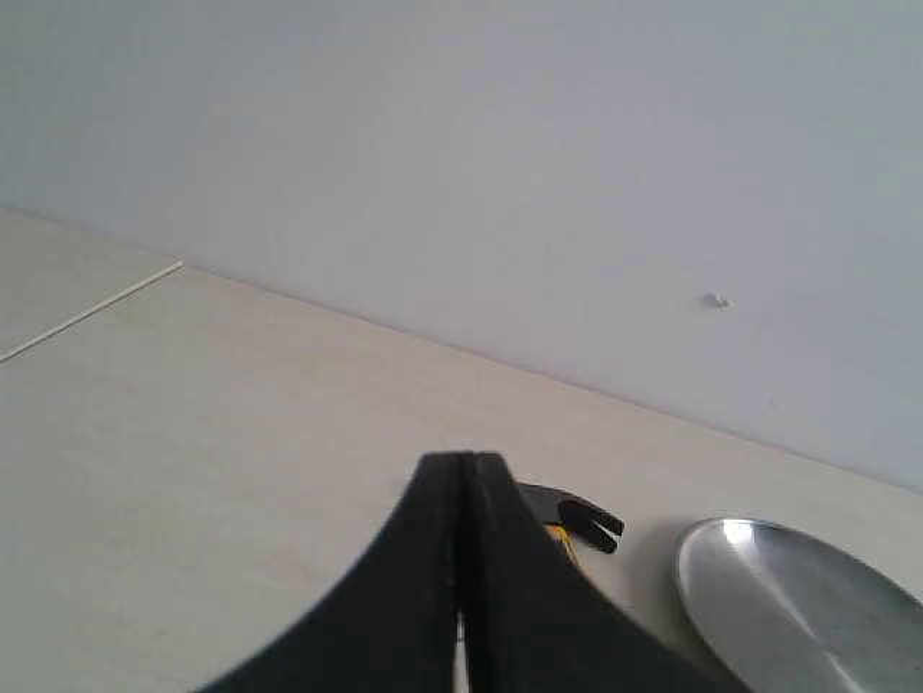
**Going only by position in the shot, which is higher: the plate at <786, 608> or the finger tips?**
The finger tips.

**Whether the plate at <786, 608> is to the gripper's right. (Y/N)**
Y.

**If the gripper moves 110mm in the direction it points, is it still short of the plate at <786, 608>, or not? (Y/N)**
Y.

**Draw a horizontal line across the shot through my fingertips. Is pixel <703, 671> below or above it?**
Below.

